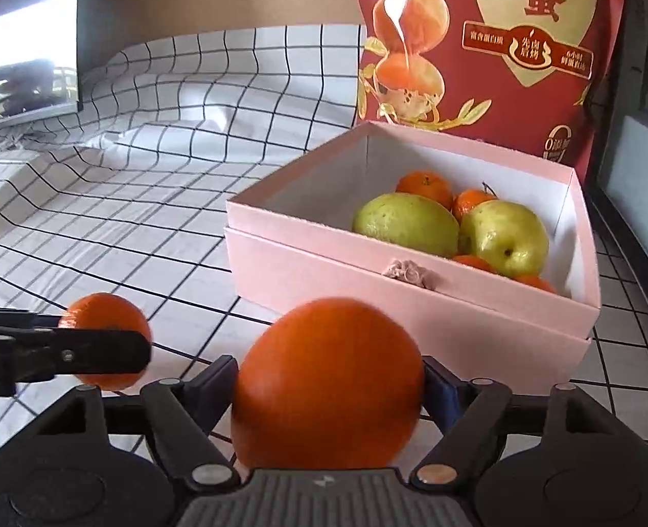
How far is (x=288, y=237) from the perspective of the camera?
0.637 ft

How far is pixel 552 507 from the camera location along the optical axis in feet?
0.132

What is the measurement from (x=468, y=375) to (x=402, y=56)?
29.2 centimetres

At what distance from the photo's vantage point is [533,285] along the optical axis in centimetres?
18.5

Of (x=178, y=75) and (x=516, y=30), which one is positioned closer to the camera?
(x=516, y=30)

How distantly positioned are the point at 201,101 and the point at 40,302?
0.322 meters

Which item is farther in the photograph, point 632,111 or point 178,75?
point 178,75

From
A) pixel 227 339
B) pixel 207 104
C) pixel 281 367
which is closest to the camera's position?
pixel 281 367

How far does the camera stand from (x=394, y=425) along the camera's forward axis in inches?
4.25

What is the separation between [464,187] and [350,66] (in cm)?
22.6

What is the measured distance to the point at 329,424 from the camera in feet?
0.337

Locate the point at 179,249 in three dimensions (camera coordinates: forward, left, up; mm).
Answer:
(293, 117, 12)

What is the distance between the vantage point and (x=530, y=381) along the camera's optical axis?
161mm

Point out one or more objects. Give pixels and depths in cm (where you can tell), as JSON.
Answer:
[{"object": "dark monitor", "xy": [9, 40]}, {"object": "open pink box", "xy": [422, 306], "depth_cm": 17.2}, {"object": "large orange", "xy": [328, 382], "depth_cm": 10.6}]

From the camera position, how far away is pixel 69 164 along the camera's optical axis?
1.422 ft

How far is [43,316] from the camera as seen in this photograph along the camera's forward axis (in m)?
0.160

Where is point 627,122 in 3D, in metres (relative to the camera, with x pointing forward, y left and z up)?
(0.257, -0.287, 0.136)

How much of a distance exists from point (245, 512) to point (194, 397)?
0.052 m
